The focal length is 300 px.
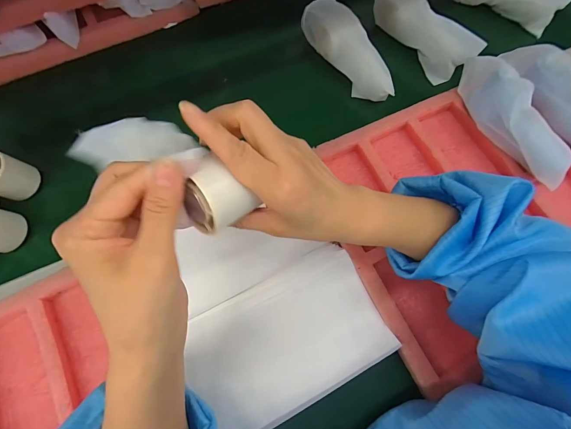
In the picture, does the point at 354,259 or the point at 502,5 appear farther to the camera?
the point at 502,5

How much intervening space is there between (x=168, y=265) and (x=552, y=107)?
1.787 feet

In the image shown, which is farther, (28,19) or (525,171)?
(28,19)

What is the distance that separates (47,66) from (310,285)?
55.5 centimetres

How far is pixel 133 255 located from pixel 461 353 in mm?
348

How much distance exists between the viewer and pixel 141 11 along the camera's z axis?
1.708ft

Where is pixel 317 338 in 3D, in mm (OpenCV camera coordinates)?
(38, 143, 346)

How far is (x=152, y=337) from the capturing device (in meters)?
0.183

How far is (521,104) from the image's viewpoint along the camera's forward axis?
0.387 meters

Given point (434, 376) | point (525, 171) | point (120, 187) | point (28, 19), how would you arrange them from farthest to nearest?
point (28, 19)
point (525, 171)
point (434, 376)
point (120, 187)

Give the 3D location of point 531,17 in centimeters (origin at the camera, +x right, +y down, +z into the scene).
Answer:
(45.1, -35.9, 54.5)

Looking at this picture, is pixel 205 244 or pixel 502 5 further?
pixel 502 5

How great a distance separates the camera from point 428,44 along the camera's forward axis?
0.494m

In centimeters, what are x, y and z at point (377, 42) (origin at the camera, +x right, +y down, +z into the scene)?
(17.5, -32.3, 57.1)

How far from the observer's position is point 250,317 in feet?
1.161

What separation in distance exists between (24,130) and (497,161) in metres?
0.856

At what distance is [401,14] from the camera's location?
50.9 cm

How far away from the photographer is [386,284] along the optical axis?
0.374 m

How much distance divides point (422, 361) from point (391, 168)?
24.4cm

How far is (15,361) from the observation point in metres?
0.347

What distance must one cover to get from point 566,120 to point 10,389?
2.528ft

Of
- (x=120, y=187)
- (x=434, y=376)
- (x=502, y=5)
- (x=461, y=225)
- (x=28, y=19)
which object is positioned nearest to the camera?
(x=120, y=187)

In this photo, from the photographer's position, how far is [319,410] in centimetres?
36.7
